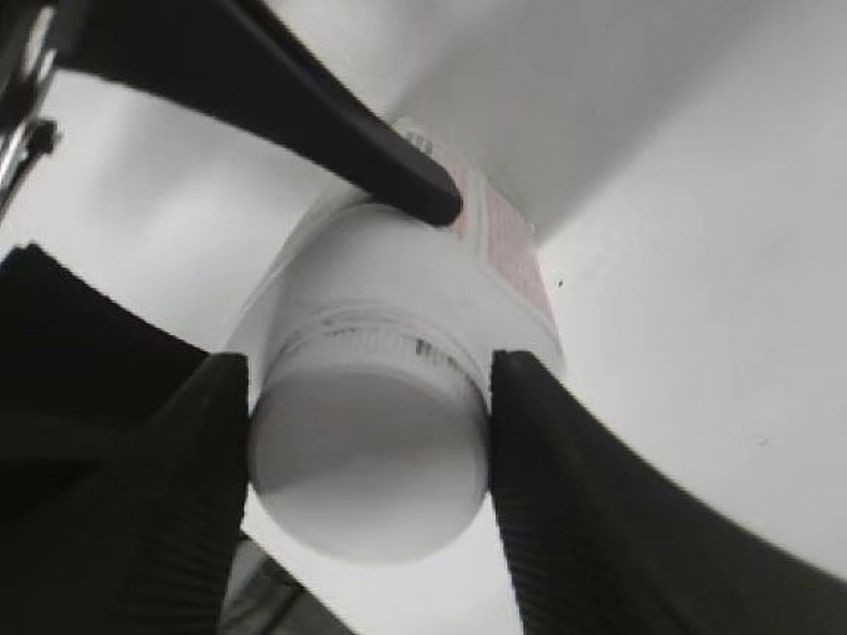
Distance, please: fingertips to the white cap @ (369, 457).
14 millimetres

